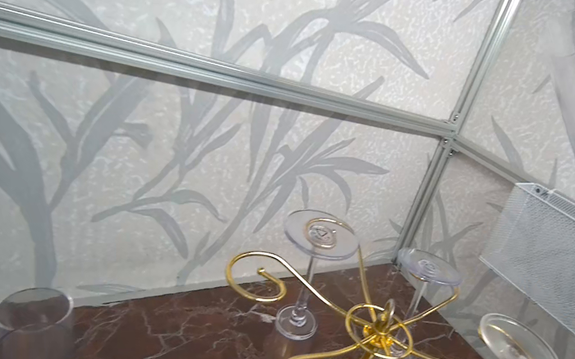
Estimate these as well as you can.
Along the camera's viewing axis, point column 411, row 114 is 0.856m out.
Taking depth into account, point column 174, row 44 and point column 24, row 218 are 0.315m apart.
Relative to the camera, point column 24, row 218 sits at a depth of 0.626m.
A straight line from point column 404, row 211 to point column 478, row 59 would be 0.415m long.
Out of point column 478, row 59 and point column 404, row 22, the one further from the camera is point column 478, row 59.
The z-distance from the camera to point column 404, row 211 is 1.024m.
As the crow flies, point column 411, row 114 to point column 573, row 186 is 0.380m.
Relative to the camera, point column 174, row 44 sits at a depth of 0.609m.
